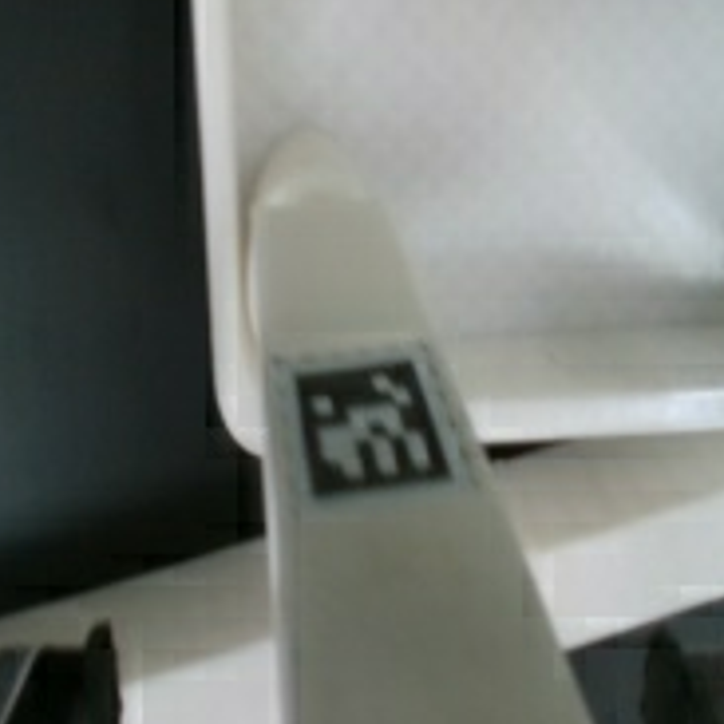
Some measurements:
### Please tell me the depth of the spot at pixel column 595, row 219 as seen from the camera. No need to be exact. Use a full sentence.
Along the camera's viewing axis, the spot at pixel column 595, row 219 is 19 centimeters out.

### So how far away from us is the spot at pixel column 49, row 611 in this picture? No need to be exact. Use a full sentence.
In camera coordinates, the spot at pixel column 49, row 611 has a depth of 19 centimeters.

### How far is the spot at pixel column 172, row 306 from me, looking through this camera? No need to be exact. Use a full sentence.
The spot at pixel column 172, row 306 sits 18 centimeters from the camera.

### Could you estimate how far the spot at pixel column 164, row 417 is from the camera? No need to be exact. Use a full sentence.
The depth at the spot at pixel column 164, row 417 is 18 centimeters.

### does the spot at pixel column 346, row 160 sit further than 36 centimeters away from the lens
No.

### Find the distance between the spot at pixel column 120, row 536 and the camera. No need to be exact. Use a full sentence.
The distance between the camera and the spot at pixel column 120, row 536 comes out to 19 centimeters.

### How far into the scene is the spot at pixel column 500, row 255, counting from the camera? No need to be exact. Use a full sentence.
From where the picture was taken, the spot at pixel column 500, row 255 is about 19 centimeters away.

